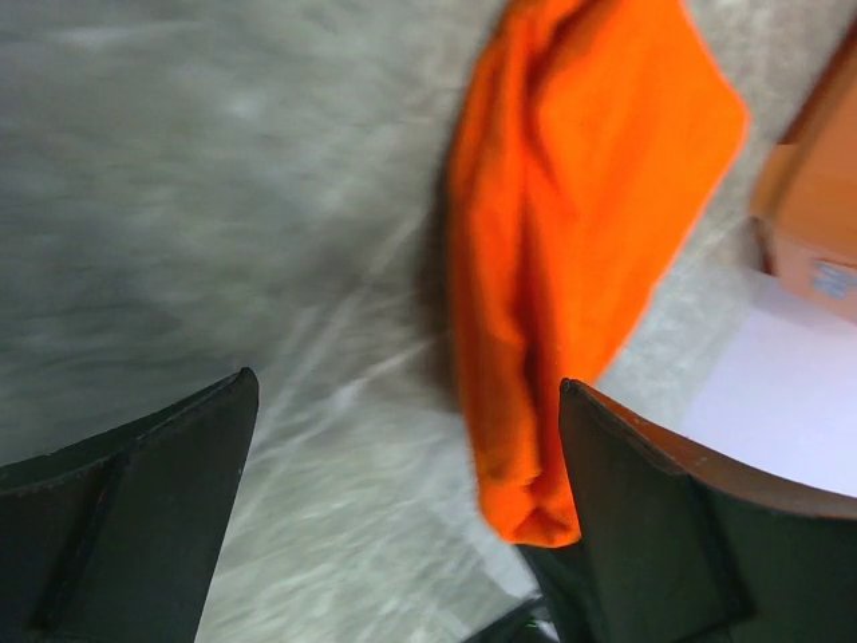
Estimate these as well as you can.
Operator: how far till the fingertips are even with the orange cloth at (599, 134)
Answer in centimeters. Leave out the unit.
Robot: 8.3
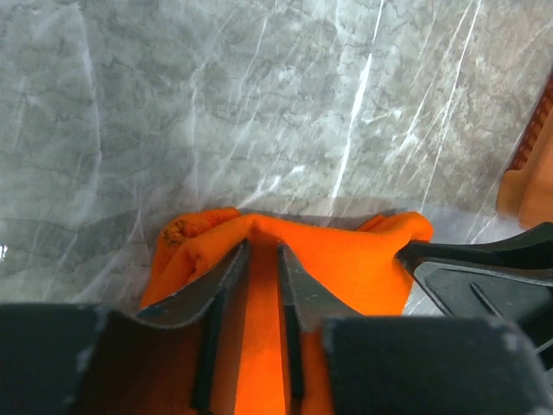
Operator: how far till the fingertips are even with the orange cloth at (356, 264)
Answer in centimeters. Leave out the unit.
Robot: 1.6
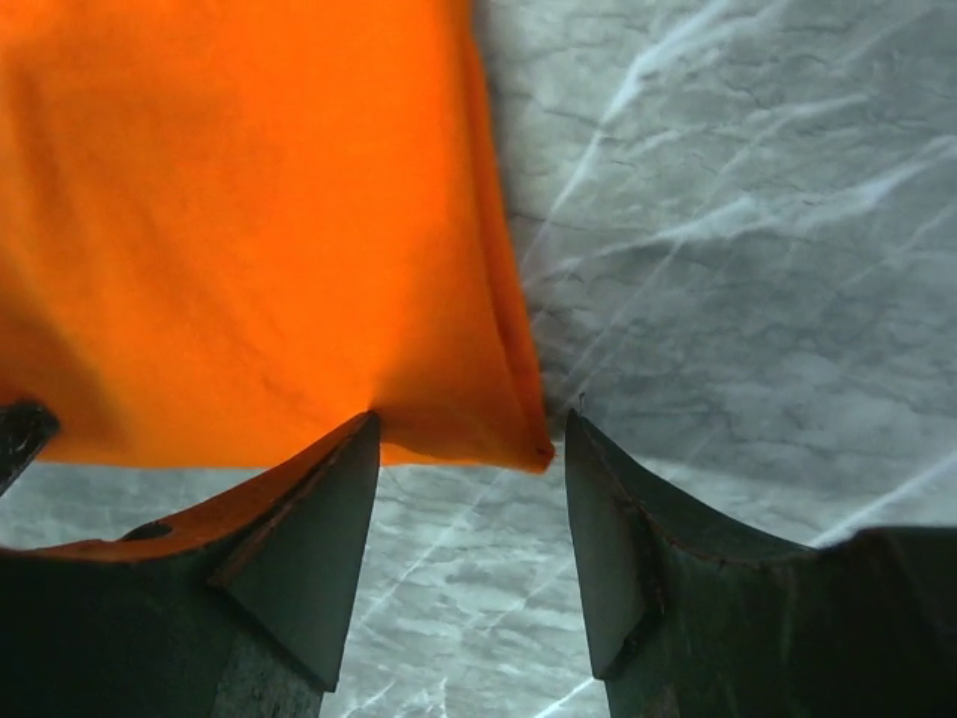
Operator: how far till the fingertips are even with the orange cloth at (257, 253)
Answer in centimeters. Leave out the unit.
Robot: 2.6
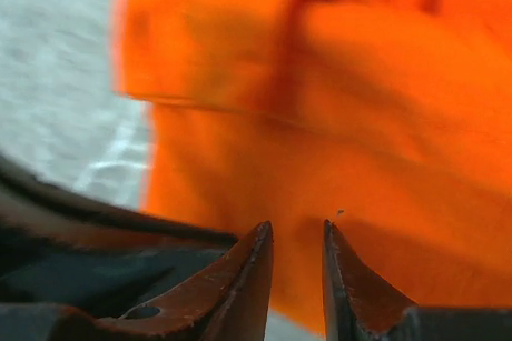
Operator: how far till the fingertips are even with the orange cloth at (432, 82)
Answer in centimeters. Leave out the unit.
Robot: 1.0
